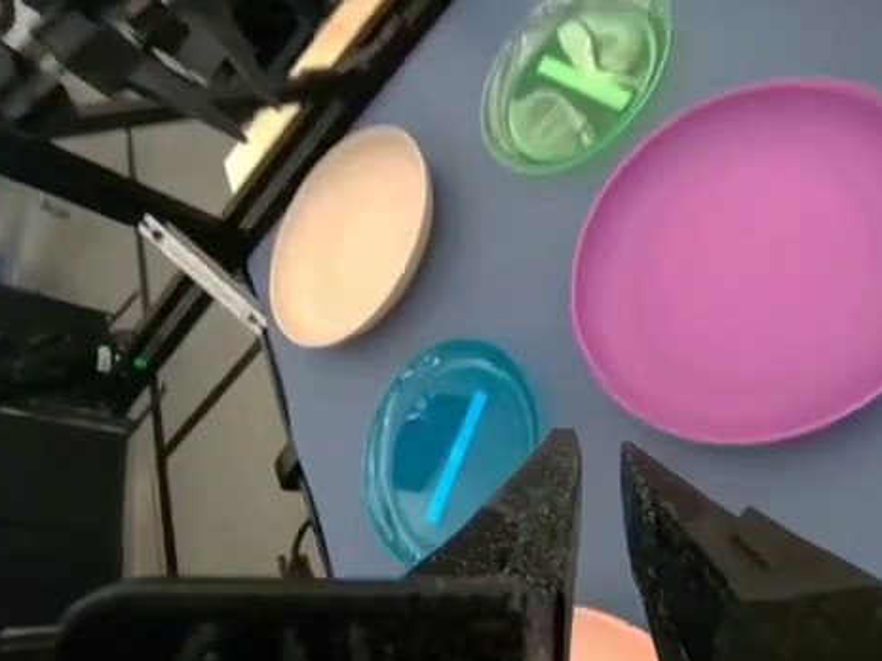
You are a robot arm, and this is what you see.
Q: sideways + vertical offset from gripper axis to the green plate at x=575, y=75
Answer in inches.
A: right by 0.9 inches, up by 3.3 inches
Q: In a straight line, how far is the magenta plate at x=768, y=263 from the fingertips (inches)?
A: approximately 9.7 inches
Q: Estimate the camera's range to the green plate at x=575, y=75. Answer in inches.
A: approximately 17.6 inches
